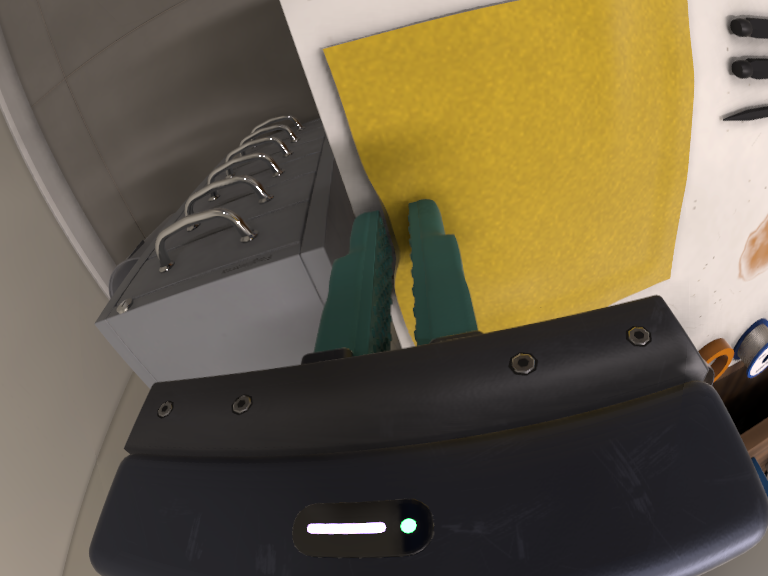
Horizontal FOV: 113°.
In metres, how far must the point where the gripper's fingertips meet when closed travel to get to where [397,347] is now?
0.539

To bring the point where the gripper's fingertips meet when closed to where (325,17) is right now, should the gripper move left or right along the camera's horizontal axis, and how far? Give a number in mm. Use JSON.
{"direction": "left", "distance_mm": 25}

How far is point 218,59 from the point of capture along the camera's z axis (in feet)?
2.320

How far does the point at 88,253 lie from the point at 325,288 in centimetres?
94.7

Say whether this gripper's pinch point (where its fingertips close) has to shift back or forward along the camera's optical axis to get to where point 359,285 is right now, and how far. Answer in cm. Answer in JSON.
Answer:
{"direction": "back", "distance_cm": 4.2}

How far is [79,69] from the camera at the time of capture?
0.645 metres

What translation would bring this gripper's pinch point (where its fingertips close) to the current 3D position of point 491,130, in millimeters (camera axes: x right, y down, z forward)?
(32, -33, -23)

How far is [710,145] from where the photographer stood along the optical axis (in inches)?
5.32

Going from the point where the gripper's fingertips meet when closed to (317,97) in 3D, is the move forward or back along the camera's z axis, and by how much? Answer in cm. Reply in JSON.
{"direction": "back", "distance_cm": 3.0}

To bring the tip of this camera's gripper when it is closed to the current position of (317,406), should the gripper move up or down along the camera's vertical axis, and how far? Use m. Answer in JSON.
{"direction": "down", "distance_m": 0.044}

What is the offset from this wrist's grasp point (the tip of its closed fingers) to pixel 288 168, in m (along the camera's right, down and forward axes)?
(-0.146, -0.152, 0.389)

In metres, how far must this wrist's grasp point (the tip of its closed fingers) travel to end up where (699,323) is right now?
0.231

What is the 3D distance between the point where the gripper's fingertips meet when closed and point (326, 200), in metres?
0.261

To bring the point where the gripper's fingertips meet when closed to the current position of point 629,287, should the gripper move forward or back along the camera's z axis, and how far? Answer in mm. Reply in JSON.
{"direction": "forward", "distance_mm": 26}

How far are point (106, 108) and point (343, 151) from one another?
38.55 inches

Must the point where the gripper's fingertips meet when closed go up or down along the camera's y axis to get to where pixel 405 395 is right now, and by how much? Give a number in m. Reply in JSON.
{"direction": "down", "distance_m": 0.041}

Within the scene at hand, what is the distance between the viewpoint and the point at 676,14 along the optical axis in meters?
0.095

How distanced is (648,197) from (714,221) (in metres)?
0.067

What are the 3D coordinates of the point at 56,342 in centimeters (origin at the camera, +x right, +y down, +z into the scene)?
(-79.8, 13.3, 70.5)

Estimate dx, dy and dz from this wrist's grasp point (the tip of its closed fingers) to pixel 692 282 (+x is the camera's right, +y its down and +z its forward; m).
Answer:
(0.184, 0.020, 0.037)
